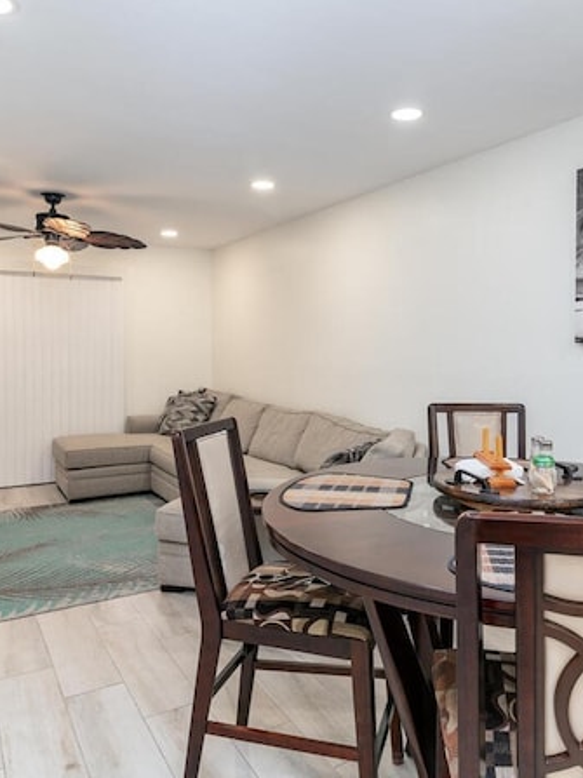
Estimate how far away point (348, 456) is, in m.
3.445
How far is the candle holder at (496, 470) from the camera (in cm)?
190.3
